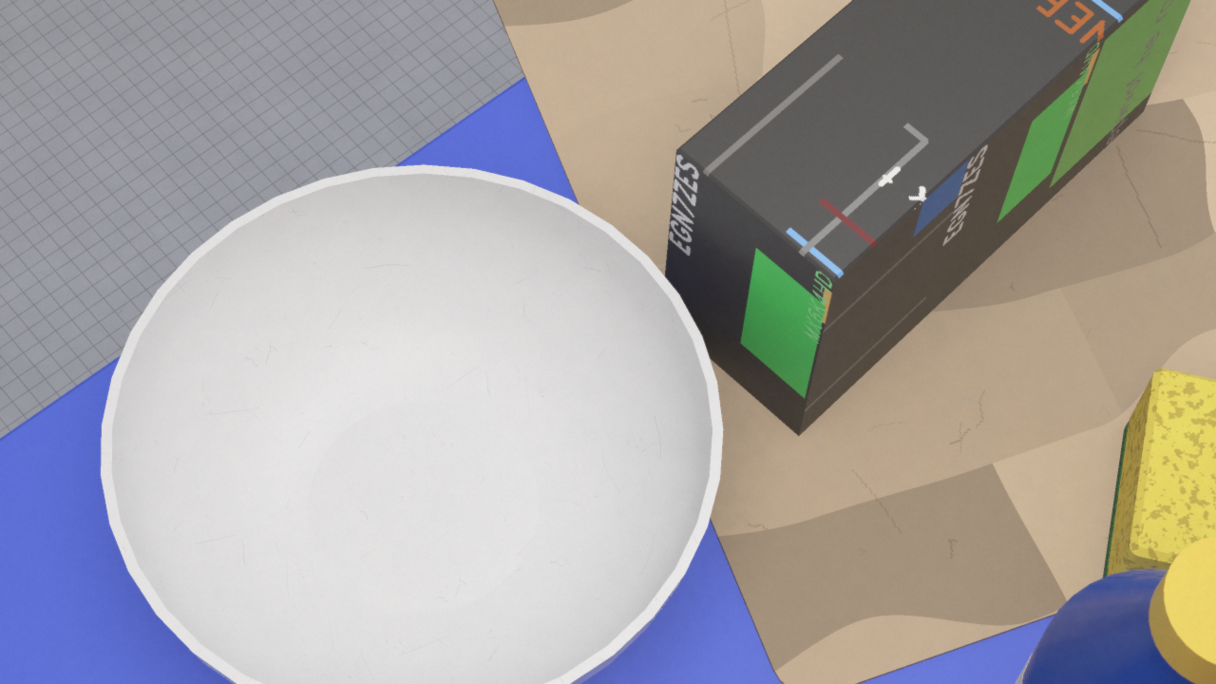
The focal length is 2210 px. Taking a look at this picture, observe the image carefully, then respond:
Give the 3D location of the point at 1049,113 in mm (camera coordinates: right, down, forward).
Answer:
(130, -67, 650)

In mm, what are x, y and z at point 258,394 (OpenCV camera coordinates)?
(-106, 16, 674)

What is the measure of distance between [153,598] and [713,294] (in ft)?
0.614

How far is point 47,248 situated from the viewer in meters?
1.482

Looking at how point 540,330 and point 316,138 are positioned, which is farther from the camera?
point 316,138

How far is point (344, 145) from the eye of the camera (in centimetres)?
152.5

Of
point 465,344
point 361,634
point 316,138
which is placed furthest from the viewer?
point 316,138

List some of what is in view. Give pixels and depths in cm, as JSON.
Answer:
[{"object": "bowl", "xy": [412, 437], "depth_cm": 67.9}]

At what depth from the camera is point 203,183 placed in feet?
4.947

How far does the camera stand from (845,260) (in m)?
0.600

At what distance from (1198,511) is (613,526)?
0.556 feet

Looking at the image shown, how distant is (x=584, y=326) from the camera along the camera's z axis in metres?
0.676

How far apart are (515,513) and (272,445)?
7.7 centimetres

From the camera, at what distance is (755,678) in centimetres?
64.9

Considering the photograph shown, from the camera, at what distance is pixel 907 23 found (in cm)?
63.8

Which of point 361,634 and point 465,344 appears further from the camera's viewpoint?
point 465,344

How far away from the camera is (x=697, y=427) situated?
0.639 meters

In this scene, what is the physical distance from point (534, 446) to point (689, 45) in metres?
0.161
